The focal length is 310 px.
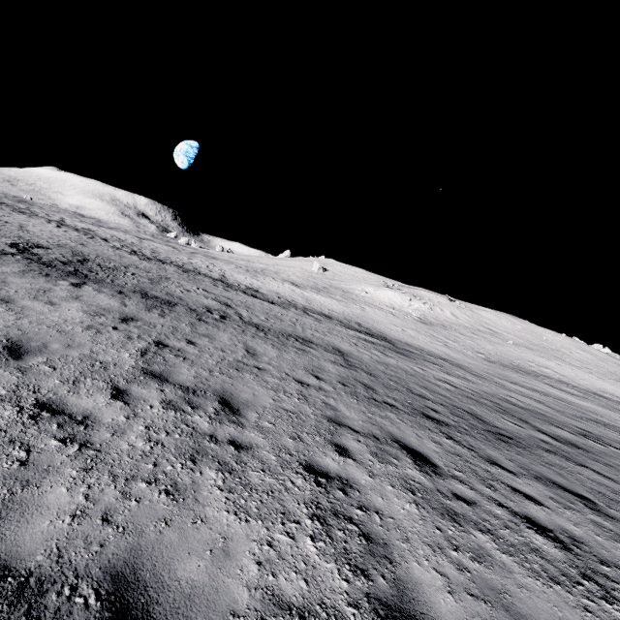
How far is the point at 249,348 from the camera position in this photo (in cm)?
1088

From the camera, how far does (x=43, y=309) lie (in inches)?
331

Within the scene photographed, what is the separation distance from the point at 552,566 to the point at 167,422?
20.3 feet

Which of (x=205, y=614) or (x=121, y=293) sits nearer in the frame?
(x=205, y=614)

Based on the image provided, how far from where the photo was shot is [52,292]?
10.2 meters

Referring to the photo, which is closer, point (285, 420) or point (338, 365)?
point (285, 420)

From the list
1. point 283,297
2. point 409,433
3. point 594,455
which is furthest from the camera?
point 283,297

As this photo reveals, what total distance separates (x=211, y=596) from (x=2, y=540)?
1.86 m

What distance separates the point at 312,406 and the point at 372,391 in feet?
11.3

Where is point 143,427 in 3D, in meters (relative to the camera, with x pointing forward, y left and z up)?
(4.77, 2.55, -1.81)

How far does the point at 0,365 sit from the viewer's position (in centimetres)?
521

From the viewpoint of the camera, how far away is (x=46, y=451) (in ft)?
12.3

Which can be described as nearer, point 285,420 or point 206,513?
point 206,513

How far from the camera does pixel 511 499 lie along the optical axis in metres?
6.07

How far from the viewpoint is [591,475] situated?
892cm

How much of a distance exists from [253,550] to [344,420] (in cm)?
427

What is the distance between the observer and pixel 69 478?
348cm

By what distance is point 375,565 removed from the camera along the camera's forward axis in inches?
141

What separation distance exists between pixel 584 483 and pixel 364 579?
8256mm

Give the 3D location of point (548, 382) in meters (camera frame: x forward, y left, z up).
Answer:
(29.69, -22.87, -6.91)

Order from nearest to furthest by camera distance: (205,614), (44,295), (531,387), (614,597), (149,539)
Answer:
1. (205,614)
2. (149,539)
3. (614,597)
4. (44,295)
5. (531,387)

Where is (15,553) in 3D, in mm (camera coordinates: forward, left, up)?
(2602, 2467, -2045)

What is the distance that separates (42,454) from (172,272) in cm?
2387
